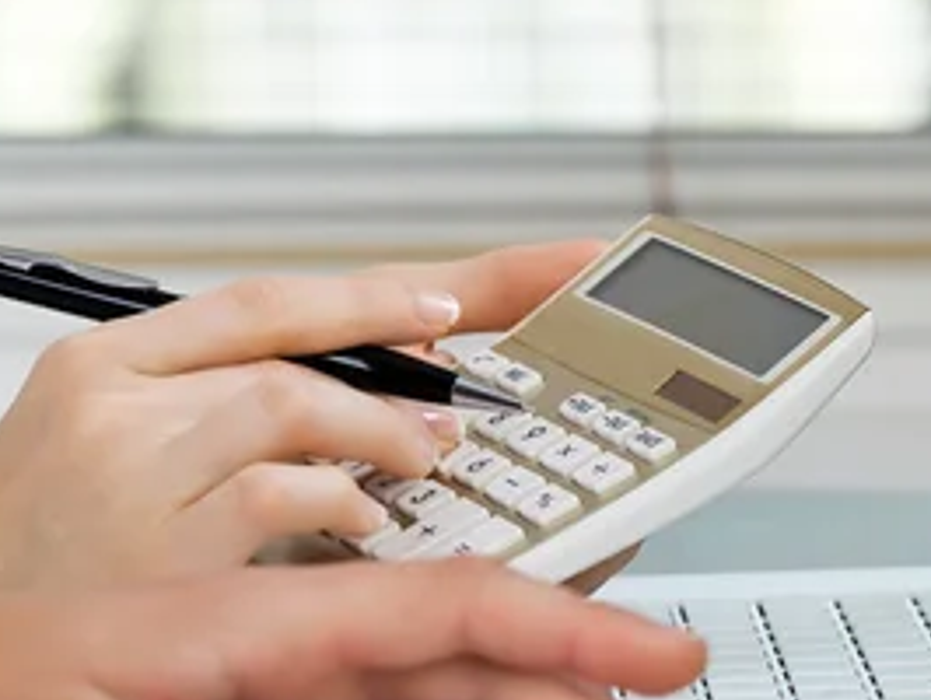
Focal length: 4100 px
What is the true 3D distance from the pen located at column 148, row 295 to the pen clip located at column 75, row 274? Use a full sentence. The vector from the pen located at column 148, row 295 to the pen clip located at column 75, row 274 has a length of 20 mm.
